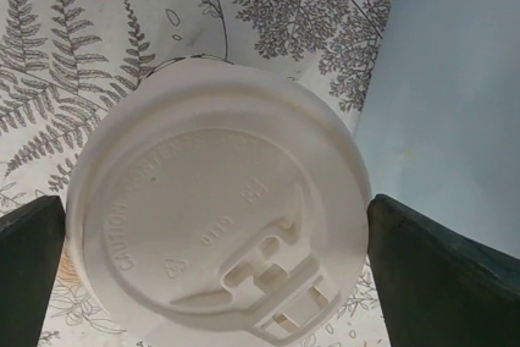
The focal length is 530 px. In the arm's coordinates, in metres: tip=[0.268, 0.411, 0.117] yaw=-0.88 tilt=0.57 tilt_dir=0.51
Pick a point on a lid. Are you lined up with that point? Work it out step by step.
Lid: pixel (219, 197)
Where the gripper would land: (212, 200)
Offset right in the picture: about 0.002 m
Offset up in the picture: about 0.004 m
Picture right, in the arm's axes = (cos(yaw), sin(yaw)) = (cos(-0.88), sin(-0.88)) = (0.637, -0.771)
Picture up, in the arm's axes = (-sin(yaw), cos(yaw)) = (0.771, 0.637)
Move = offset right * picture right + offset up * picture up = 0.002 * (0.637, -0.771) + 0.004 * (0.771, 0.637) = (0.004, 0.001) m
Target = tip + move = (0.268, 0.411) + (0.004, 0.001) = (0.272, 0.412) m
Length of the move = sqrt(0.004^2 + 0.001^2) = 0.004 m
Lined up (within 0.02 m)? 0.004 < 0.02, so yes
